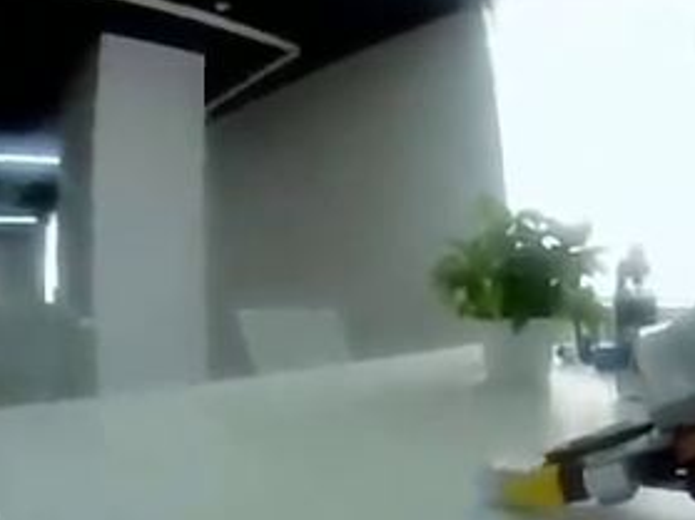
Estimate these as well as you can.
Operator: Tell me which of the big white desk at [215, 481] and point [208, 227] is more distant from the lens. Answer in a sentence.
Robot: The more distant is point [208, 227].
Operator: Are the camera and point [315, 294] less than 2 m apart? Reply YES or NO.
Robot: NO.
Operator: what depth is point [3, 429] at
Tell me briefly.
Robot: 0.55 m, roughly.
